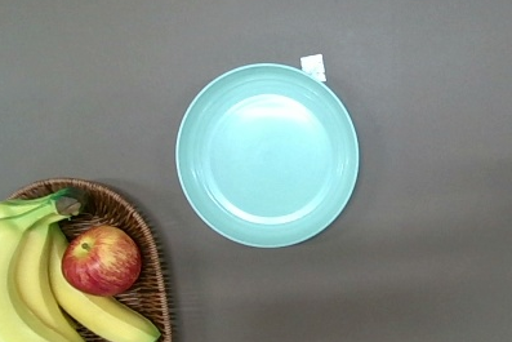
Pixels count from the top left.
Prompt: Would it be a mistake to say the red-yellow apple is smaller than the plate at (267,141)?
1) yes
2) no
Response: 2)

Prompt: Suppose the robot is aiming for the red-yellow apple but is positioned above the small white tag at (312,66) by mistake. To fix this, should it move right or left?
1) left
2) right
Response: 1)

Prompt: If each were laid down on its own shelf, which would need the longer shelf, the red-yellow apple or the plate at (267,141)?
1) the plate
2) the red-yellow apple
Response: 1)

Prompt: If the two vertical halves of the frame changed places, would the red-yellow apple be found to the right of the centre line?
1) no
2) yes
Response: 2)

